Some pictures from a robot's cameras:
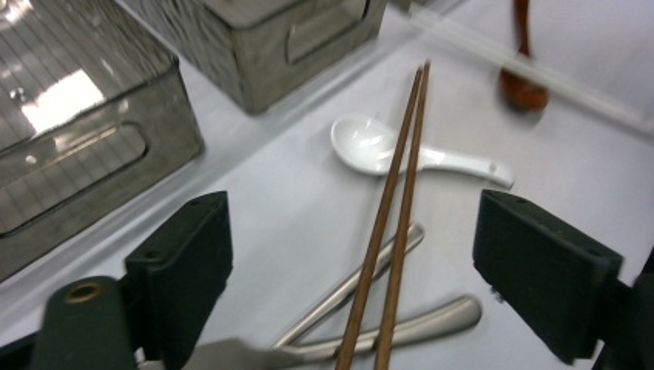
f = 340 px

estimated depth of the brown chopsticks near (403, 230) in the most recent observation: 8 inches
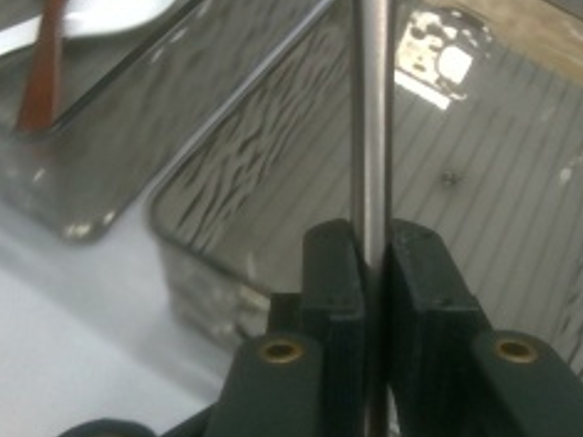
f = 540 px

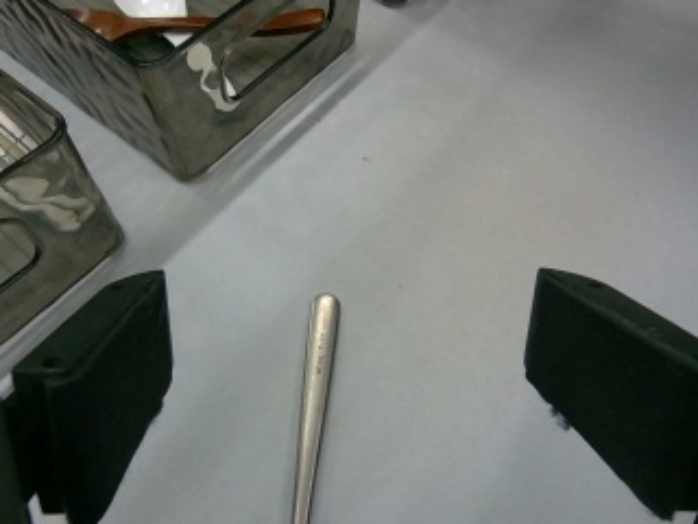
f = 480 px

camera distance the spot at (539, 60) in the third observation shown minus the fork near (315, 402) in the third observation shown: 4 inches
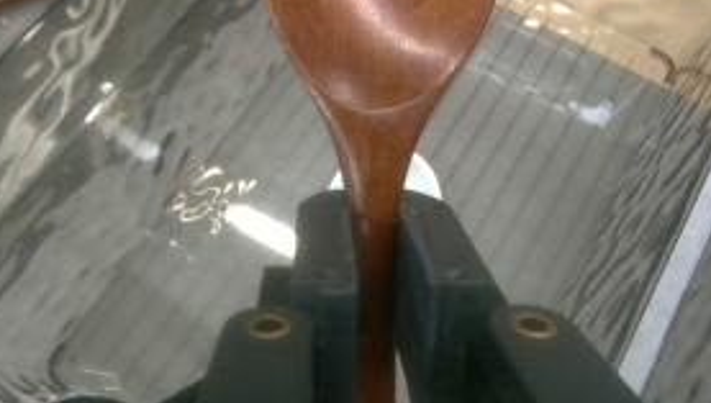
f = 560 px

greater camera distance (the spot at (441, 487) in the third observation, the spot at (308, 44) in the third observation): the spot at (308, 44) in the third observation
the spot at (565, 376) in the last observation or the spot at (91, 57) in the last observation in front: the spot at (565, 376) in the last observation
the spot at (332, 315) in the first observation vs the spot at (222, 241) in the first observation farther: the spot at (332, 315) in the first observation
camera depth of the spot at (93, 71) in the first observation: 10 inches
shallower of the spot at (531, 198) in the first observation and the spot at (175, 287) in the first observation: the spot at (175, 287) in the first observation
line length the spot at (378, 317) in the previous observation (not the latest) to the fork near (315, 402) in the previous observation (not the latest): 2 inches
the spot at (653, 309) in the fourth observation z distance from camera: 9 inches
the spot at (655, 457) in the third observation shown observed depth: 3 inches
